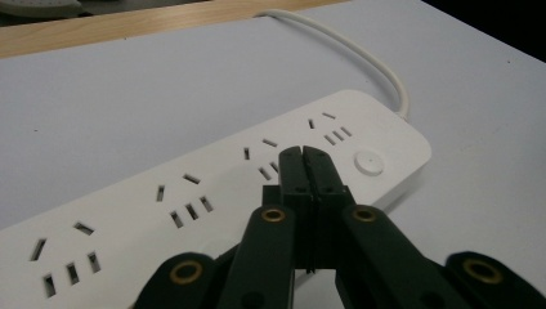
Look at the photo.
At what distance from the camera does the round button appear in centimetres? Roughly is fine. 14
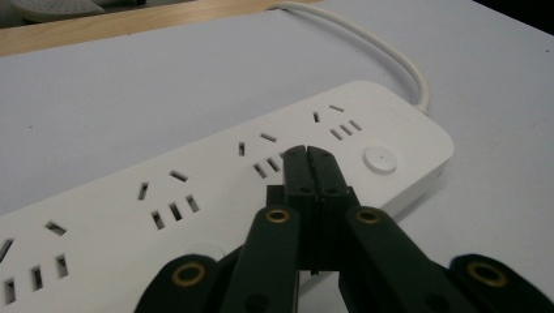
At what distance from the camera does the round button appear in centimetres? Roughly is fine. 12
